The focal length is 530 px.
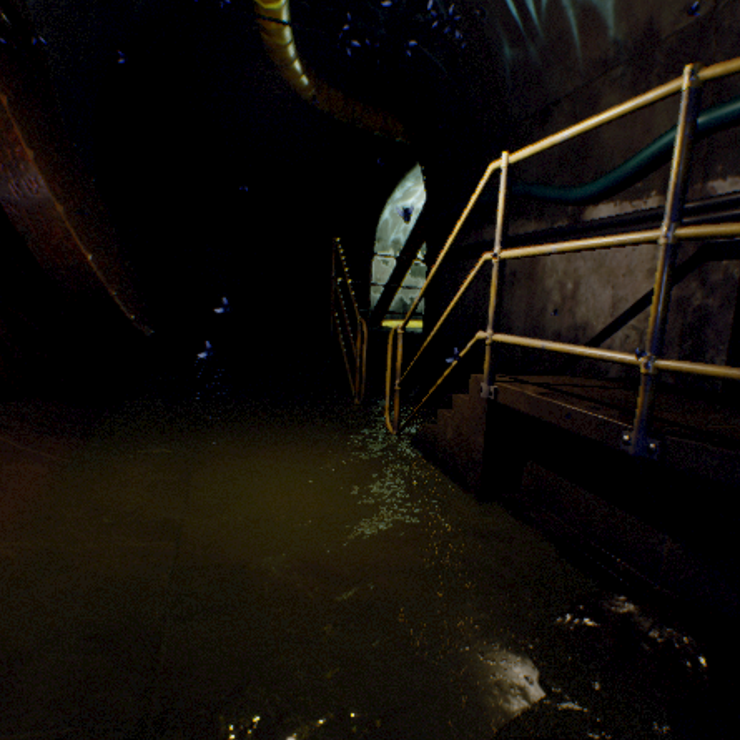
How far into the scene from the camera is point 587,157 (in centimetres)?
441

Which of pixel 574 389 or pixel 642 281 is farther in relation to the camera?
pixel 642 281

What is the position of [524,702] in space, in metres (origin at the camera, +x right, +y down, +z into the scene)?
(0.57, 1.22, 1.80)

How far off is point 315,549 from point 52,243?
2.57 meters

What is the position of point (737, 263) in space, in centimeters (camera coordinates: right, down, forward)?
(220, -63, 302)

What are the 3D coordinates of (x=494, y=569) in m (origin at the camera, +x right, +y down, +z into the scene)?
(0.70, 1.11, 2.80)

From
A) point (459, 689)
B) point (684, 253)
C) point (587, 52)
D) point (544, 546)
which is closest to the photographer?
point (459, 689)

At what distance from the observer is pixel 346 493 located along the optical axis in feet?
12.9

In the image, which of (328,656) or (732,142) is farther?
(732,142)

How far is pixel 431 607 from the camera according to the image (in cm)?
242

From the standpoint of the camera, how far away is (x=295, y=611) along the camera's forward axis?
2.39 metres

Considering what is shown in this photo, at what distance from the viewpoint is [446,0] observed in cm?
550

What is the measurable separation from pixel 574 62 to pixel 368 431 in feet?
12.4

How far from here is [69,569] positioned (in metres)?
2.46

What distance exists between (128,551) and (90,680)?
0.95 m

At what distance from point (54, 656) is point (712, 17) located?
460 cm

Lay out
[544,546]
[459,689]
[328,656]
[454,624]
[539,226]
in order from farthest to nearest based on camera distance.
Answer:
[539,226] > [544,546] > [454,624] > [328,656] > [459,689]

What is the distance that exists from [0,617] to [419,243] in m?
11.9

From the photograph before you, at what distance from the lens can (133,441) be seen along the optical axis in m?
4.56

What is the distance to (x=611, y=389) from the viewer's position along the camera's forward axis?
298 cm

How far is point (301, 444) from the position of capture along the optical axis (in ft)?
17.2

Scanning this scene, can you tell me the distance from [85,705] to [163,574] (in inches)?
32.7

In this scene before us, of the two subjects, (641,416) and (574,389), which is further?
(574,389)
